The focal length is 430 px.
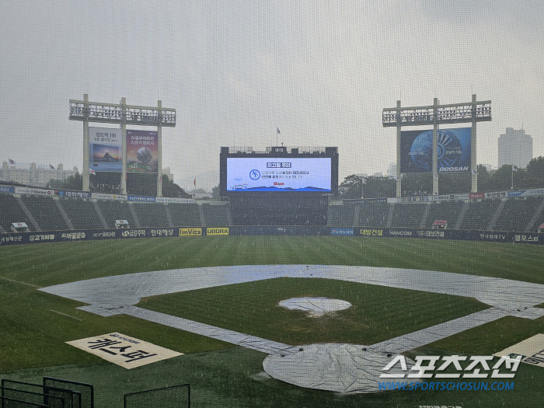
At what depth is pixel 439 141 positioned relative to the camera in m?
59.8

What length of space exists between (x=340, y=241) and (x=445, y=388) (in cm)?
3978

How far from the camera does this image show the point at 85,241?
46344 millimetres

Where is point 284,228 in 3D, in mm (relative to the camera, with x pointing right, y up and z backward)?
(1808, -3507, -60688)

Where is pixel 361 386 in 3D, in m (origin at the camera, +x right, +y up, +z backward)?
(1.82, -3.71, -8.74)

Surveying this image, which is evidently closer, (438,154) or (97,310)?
(97,310)

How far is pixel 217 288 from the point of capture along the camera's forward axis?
1941 cm

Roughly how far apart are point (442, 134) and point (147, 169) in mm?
41756

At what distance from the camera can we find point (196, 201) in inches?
2756

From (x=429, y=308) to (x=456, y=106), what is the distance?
170ft

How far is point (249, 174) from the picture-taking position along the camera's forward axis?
59.6 m

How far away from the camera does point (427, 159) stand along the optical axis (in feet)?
199

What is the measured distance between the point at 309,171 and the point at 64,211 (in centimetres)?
3176

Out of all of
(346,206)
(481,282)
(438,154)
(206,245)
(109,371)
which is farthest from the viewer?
(346,206)

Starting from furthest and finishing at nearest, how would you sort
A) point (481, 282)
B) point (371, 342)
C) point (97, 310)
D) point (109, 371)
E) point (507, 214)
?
point (507, 214)
point (481, 282)
point (97, 310)
point (371, 342)
point (109, 371)

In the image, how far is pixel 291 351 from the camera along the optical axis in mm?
10930

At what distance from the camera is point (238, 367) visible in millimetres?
9992

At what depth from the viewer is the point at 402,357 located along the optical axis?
10.3 metres

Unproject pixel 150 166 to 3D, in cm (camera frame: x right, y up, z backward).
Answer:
(-1747, 536, -6181)

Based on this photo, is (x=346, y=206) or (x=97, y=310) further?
(x=346, y=206)

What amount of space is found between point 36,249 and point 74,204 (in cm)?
1945

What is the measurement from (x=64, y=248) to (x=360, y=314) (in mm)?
31930

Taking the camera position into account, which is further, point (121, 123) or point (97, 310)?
point (121, 123)
